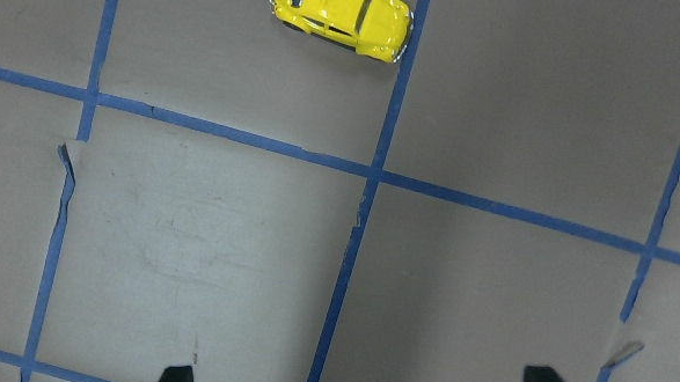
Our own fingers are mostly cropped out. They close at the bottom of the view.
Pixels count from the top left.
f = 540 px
Prompt: What left-right shift would put the TCP in line with the car in metres? Reply in plain English.
Response: My estimate is 0.010 m left.

Prompt: Is moving up or moving down in the wrist cam view what aims the gripper at the car? Reply in plain English.
Response: Shift up, then it points at the car.

Prompt: The car: how far in front of the fingers, along the direction the hand points in metres? Reply in plain English.
Response: Something like 0.259 m.

